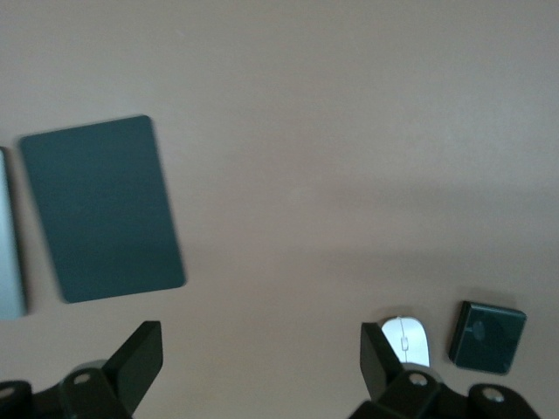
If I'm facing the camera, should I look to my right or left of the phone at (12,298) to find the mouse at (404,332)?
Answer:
Left
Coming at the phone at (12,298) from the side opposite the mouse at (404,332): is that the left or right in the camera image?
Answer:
Left
